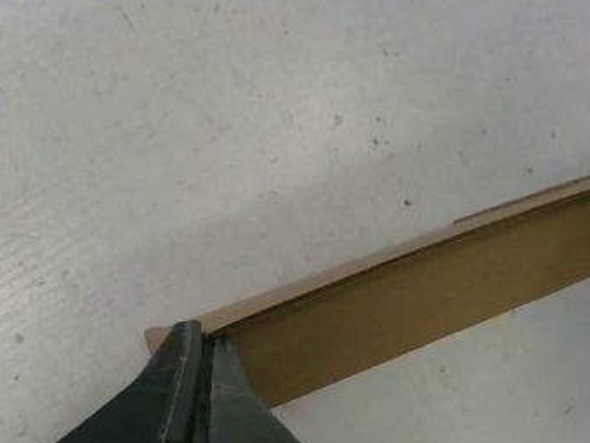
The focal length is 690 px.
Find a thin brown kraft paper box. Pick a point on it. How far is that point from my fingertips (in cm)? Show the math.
Where the fingertips would meet: at (202, 345), depth ≈ 14.9 cm
Thin brown kraft paper box: at (335, 323), depth ≈ 17.3 cm
Ahead = object depth - fingertip depth = 17.3 - 14.9 = 2.4 cm
Right of the fingertips ≈ 3.3 cm
Down from the fingertips ≈ -0.3 cm
Total distance = sqrt(ahead^2 + right^2 + down^2) = sqrt(2.4^2 + 3.3^2 + (-0.3)^2) = 4.1 cm
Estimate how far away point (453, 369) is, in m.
0.267
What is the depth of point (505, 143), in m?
0.288
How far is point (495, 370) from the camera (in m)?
0.271
